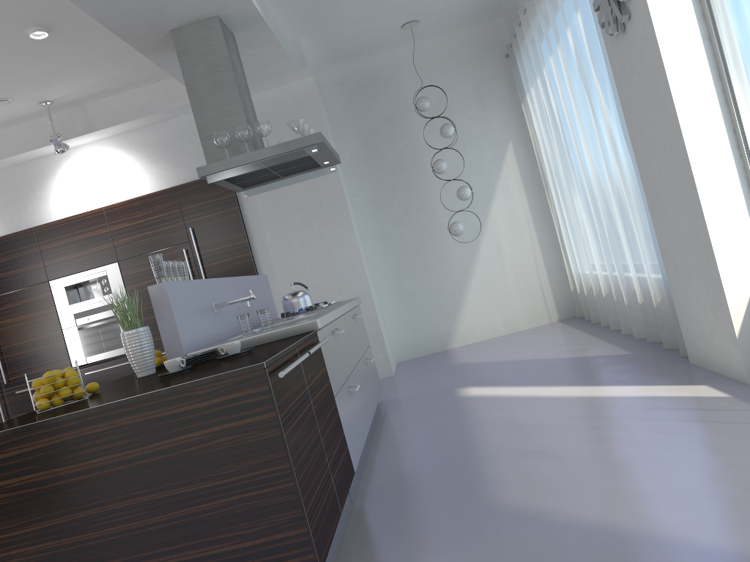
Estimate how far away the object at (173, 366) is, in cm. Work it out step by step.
Edges: (159, 377), (189, 366)
True size ≈ 14.3 cm
Size in the image = √((189 − 159)² + (377 − 366)²) = 32 px
Focal length ≈ 650 px
Distance from the camera = focal length × true size ÷ size in the image = 650 × 14.3 ÷ 32 = 290.5 cm
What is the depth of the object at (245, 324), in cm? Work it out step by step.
Edges: (242, 314), (249, 335)
True size ≈ 11.9 cm
Size in the image = √((249 − 242)² + (335 − 314)²) = 22 px
Distance from the camera = focal length × true size ÷ size in the image = 650 × 11.9 ÷ 22 = 351.6 cm
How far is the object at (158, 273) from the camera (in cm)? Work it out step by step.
Edges: (157, 261), (160, 283)
True size ≈ 11.5 cm
Size in the image = √((160 − 157)² + (283 − 261)²) = 22 px
Distance from the camera = focal length × true size ÷ size in the image = 650 × 11.5 ÷ 22 = 339.8 cm
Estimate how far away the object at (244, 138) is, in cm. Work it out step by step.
Edges: (242, 125), (248, 152)
True size ≈ 19.6 cm
Size in the image = √((248 − 242)² + (152 − 125)²) = 28 px
Distance from the camera = focal length × true size ÷ size in the image = 650 × 19.6 ÷ 28 = 455.0 cm
